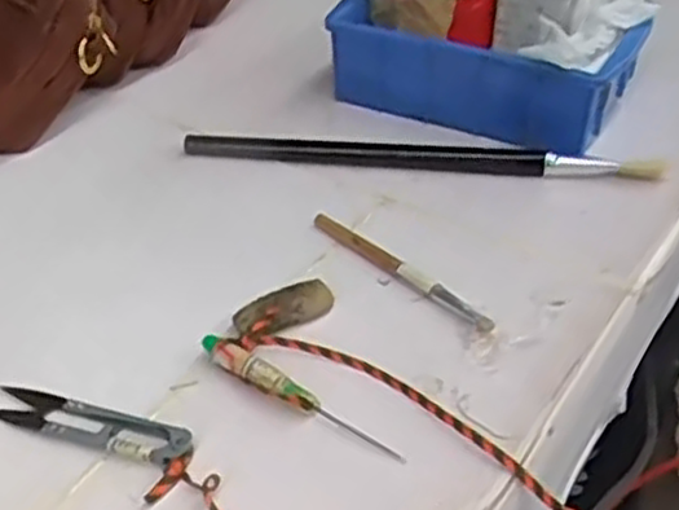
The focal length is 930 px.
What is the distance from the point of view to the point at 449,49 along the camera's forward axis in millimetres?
579

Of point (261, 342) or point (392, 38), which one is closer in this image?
point (261, 342)

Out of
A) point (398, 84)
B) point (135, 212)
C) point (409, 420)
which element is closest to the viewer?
point (409, 420)

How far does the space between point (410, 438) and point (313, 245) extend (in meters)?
0.159

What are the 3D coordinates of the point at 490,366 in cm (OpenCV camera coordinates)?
(7.3, 5.4, 44.8)

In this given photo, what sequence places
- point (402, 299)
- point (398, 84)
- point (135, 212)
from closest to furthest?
point (402, 299), point (135, 212), point (398, 84)

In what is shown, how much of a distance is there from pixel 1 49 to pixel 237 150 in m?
0.166

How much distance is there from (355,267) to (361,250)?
0.056 feet

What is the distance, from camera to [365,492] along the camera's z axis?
0.390 m

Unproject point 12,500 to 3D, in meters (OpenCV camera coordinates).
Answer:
(-0.138, 0.103, 0.391)

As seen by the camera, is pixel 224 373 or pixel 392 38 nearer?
pixel 224 373

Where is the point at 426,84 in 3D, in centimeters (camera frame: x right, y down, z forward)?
(5.7, -11.2, 61.1)

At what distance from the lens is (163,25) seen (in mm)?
704

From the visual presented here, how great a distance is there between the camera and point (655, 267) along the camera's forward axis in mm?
501

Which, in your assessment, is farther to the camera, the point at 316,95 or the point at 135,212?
the point at 316,95

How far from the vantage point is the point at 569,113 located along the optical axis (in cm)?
58.1

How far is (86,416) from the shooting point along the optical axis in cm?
42.7

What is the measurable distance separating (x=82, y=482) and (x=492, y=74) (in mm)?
344

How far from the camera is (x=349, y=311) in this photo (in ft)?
1.566

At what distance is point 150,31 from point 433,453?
1.400 feet

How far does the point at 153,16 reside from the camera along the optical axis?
69.0 centimetres

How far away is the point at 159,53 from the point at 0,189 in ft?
0.611

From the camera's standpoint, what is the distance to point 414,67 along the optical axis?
60.6 centimetres
